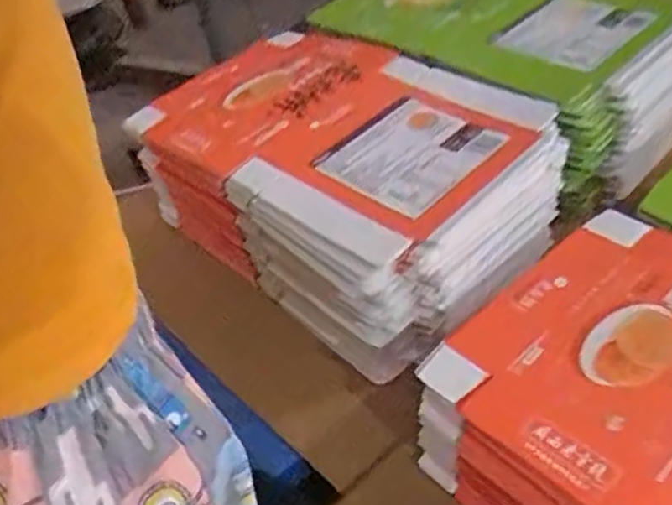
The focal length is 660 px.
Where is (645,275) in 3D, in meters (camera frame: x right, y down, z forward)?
(0.272, 0.020, 0.587)

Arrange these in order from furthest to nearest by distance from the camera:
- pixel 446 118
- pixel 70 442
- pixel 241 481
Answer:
pixel 446 118, pixel 241 481, pixel 70 442

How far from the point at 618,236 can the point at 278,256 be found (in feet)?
1.11

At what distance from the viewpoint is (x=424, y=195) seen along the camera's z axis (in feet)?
2.12

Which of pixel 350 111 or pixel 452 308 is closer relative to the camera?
pixel 452 308

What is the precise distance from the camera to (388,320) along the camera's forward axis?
64.2 cm

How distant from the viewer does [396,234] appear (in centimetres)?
62.2

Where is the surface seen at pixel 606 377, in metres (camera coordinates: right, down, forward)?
(0.216, 0.100, 0.530)

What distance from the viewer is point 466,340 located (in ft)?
1.89

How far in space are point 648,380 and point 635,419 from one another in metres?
0.04

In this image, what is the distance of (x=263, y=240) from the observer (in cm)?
71.6

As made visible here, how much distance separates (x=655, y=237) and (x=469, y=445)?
280mm

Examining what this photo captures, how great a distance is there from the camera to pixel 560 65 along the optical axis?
2.734ft

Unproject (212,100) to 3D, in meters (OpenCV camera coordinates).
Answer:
(-0.165, -0.203, 0.880)

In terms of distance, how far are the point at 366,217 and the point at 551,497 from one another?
0.30m

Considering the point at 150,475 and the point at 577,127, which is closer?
the point at 150,475

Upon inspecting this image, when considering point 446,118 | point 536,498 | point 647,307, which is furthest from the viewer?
point 446,118

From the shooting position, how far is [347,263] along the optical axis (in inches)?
24.09

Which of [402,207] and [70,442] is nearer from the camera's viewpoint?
[70,442]

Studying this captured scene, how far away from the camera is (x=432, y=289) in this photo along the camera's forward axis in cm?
64.2

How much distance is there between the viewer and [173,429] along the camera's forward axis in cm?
23.5

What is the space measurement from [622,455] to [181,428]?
0.36m

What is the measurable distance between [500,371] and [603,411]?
0.08m
